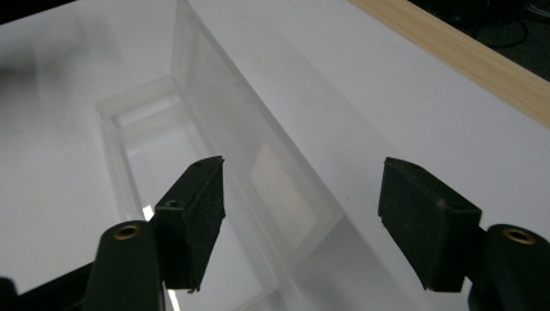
Is point 330,130 further away from the camera than point 309,13? Write 1 for yes and 0 for no.
Answer: 0
In this picture, how far from the camera is point 388,66 in cm?
Answer: 29.2
Which of point 155,69 or point 414,104 is the shorter distance from the camera?
Answer: point 414,104
